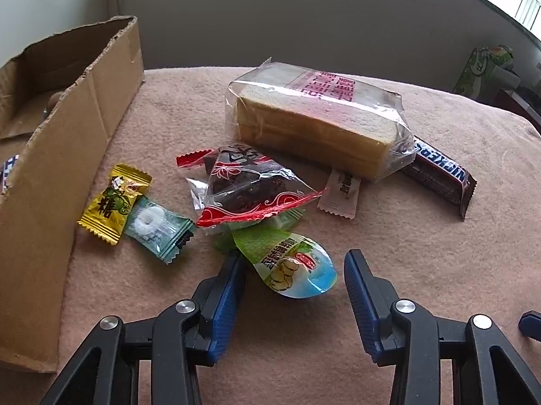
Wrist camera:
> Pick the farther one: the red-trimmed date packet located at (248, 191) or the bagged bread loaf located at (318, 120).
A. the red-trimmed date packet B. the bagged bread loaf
B
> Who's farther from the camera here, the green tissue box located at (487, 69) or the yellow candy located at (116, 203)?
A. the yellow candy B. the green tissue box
B
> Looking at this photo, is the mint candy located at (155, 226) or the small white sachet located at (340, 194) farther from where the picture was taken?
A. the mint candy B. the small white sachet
B
